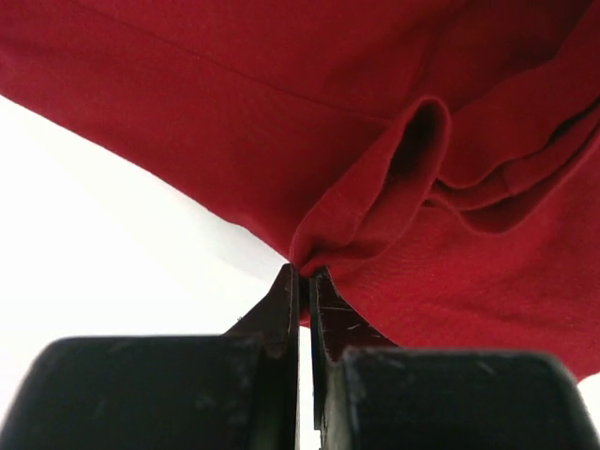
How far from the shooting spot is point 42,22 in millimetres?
173

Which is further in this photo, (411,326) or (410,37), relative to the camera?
(411,326)

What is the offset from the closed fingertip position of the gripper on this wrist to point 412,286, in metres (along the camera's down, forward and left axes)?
(0.013, 0.042, -0.056)

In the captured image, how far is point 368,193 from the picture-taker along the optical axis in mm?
152

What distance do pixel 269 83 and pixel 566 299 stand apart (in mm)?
188

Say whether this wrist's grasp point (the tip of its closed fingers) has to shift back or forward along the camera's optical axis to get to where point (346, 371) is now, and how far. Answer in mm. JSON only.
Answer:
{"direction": "back", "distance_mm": 115}

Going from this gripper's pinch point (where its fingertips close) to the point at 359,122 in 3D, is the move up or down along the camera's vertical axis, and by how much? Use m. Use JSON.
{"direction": "up", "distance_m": 0.069}

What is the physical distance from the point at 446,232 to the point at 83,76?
0.645ft

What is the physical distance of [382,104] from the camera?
0.564 feet

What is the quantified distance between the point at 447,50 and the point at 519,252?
10.6 centimetres

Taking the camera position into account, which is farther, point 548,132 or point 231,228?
point 231,228

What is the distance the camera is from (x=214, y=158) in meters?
0.186

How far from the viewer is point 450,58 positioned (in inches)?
6.46

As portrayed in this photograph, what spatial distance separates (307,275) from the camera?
0.422 ft

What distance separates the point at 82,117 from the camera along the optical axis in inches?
7.37

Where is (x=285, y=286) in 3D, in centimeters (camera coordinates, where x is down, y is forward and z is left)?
(1.9, 11.4, 0.6)

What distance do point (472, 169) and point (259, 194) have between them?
0.101 m

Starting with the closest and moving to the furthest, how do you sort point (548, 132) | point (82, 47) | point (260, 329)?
point (260, 329) < point (548, 132) < point (82, 47)

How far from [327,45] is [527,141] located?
0.097m

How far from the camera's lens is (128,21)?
17.2 centimetres

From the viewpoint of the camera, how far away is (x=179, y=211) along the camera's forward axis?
217mm

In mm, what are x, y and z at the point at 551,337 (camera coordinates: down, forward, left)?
(61, 197, -135)

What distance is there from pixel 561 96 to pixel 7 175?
30.5cm

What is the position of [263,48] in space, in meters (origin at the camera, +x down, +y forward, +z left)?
(-0.084, 0.172, 0.019)

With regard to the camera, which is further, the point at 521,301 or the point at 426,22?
the point at 521,301

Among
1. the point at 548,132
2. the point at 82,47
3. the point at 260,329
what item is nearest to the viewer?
the point at 260,329

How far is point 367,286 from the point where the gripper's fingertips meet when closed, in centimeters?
5.1
